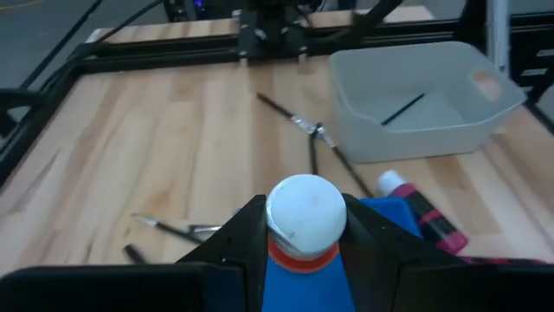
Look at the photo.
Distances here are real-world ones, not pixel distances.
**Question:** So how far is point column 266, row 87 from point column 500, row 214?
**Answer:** Around 35.9 cm

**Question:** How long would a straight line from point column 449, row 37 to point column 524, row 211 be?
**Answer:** Around 37.0 cm

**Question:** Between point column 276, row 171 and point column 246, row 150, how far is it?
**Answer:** Around 5.5 cm

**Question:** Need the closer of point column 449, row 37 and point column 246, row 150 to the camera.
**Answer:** Point column 246, row 150

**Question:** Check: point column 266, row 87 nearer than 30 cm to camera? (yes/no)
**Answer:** No

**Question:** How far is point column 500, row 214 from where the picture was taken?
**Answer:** Around 30.1 cm

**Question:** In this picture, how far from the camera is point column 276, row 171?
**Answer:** Around 35.3 cm

